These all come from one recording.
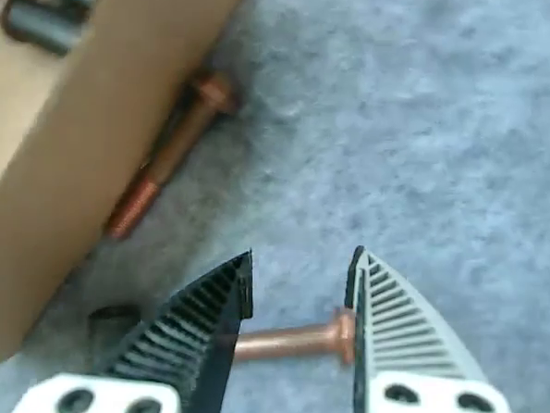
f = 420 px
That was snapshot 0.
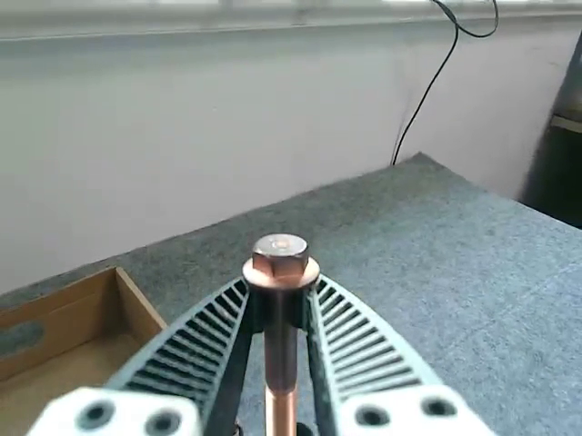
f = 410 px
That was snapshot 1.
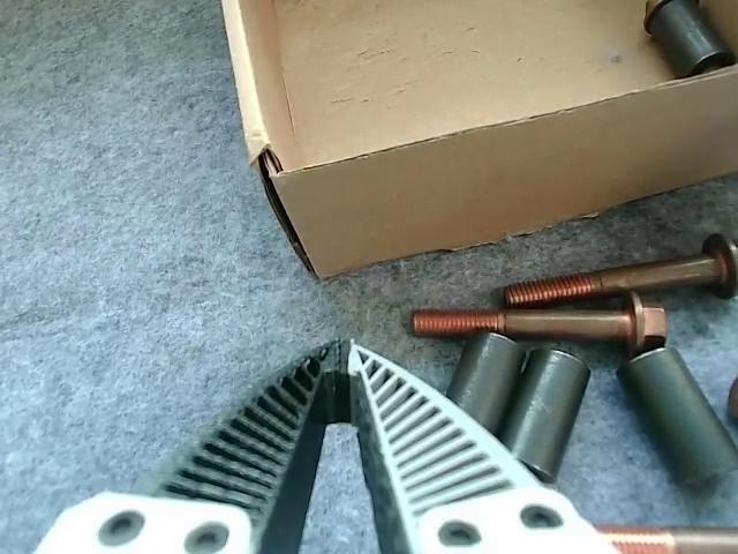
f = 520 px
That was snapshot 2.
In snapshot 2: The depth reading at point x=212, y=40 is 26.2 centimeters.
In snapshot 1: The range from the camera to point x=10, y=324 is 30.4 centimeters.
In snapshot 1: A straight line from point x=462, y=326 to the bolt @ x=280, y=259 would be 34.5 centimeters long.
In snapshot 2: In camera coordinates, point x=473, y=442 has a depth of 9.2 centimeters.
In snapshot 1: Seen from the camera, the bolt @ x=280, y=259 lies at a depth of 11.5 centimeters.
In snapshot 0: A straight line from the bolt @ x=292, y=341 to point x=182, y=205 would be 6.2 centimeters long.
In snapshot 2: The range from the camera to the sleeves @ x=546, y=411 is 13.8 centimeters.
